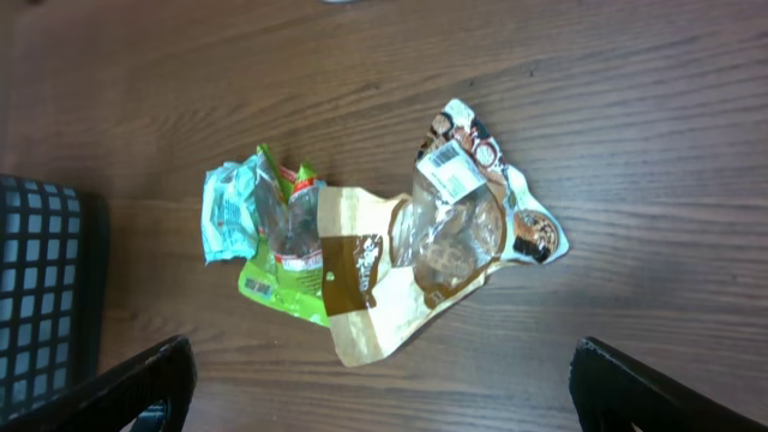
| the white printed label at x=447, y=167 physical width | 0.036m |
